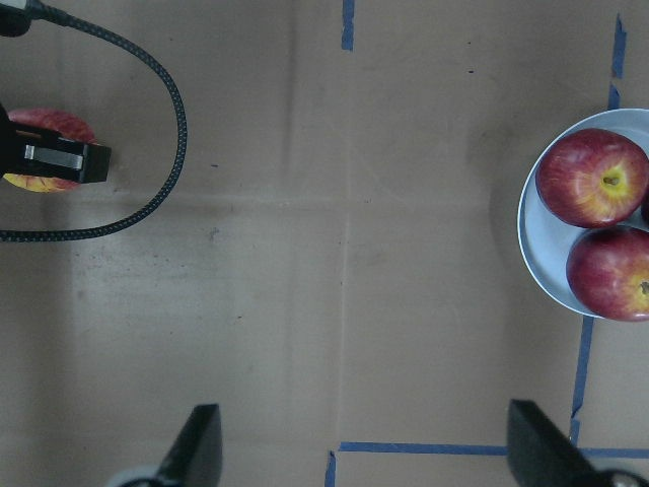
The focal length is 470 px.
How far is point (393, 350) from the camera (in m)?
0.45
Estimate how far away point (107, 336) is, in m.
0.45
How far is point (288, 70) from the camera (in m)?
0.41
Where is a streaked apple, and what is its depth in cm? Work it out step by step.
Pixel: (593, 172)
Edges: (570, 223), (614, 133)
Apparent span = √((614 - 570)² + (223 - 133)²) = 100 px
Physical span ≈ 7.5 cm
Distance = focal length × physical span / apparent span = 470 × 7.5 / 100 = 35.2 cm
